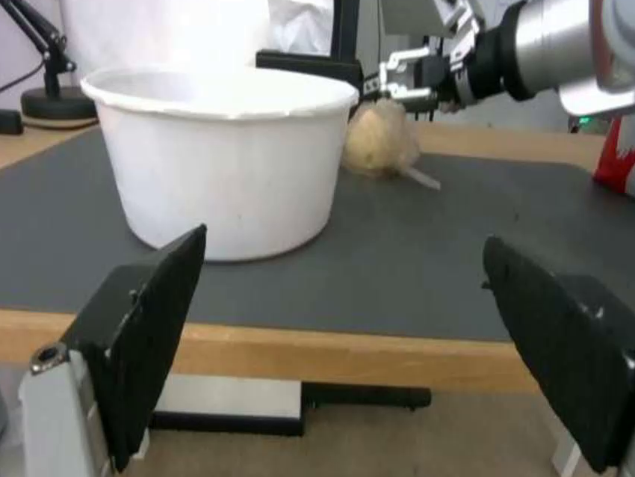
- Please give distance of the surface at (39, 241) from the surface at (512, 115).
- Close to 3.378m.
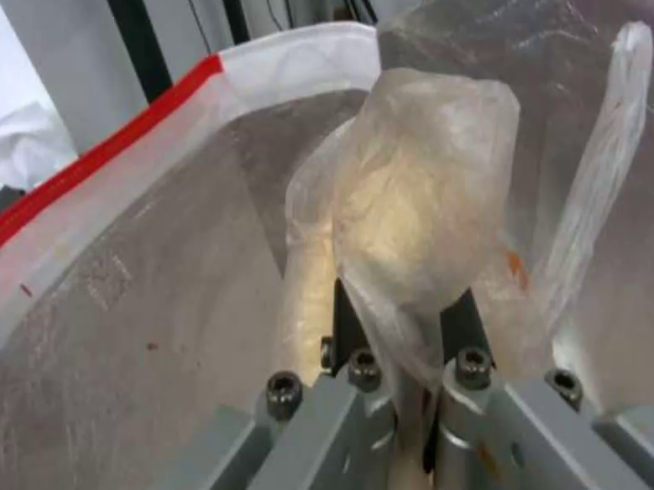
- Please give distance of the surface at (45, 282) from the surface at (16, 45).
- Close to 0.586m.
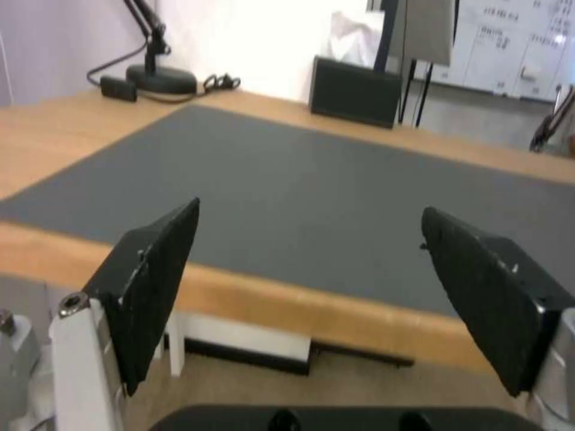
- Please give distance of the surface at (372, 71) from the surface at (524, 273).
- Close to 0.667m.
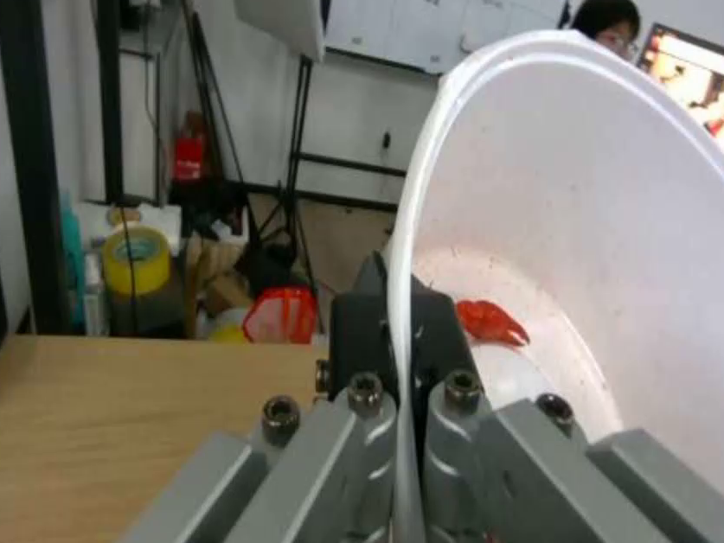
- Please give distance of the surface at (560, 360) from the surface at (358, 217).
- Close to 2.873m.
